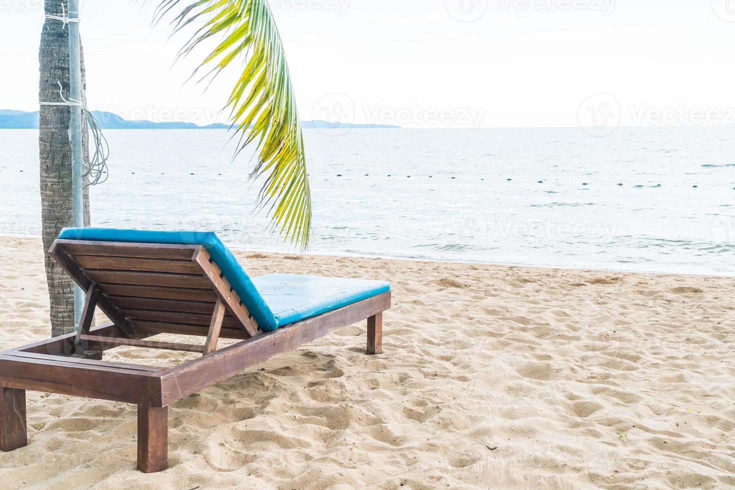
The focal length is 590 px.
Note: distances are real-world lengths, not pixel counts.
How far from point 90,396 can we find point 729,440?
9.35ft

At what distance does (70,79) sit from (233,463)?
89.4 inches

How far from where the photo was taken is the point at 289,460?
253cm

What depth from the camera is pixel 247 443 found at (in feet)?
8.92

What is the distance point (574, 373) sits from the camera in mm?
3711

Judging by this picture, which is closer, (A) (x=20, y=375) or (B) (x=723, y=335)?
(A) (x=20, y=375)

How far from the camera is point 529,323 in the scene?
4941 millimetres

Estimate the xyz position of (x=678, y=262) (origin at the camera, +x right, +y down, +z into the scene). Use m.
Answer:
(4.99, 0.28, 9.52)

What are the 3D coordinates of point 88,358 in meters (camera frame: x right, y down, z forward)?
(-1.45, 0.59, 3.08)

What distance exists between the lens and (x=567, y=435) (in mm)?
2818

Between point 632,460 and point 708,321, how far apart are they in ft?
9.90

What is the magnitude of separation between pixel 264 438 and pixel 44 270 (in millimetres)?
5536

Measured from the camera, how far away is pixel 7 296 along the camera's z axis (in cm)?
555

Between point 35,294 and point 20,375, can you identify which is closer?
point 20,375

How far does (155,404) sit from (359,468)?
0.86 metres

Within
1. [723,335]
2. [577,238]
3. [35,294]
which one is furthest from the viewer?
[577,238]

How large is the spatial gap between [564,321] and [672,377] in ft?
4.56

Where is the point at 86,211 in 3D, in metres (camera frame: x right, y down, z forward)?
(-1.84, -0.22, 3.88)

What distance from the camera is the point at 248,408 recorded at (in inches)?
122

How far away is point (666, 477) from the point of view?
7.82ft

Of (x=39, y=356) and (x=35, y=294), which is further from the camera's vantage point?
(x=35, y=294)

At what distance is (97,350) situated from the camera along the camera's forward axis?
3096 mm

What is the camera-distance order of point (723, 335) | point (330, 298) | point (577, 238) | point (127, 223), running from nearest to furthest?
point (330, 298)
point (723, 335)
point (577, 238)
point (127, 223)
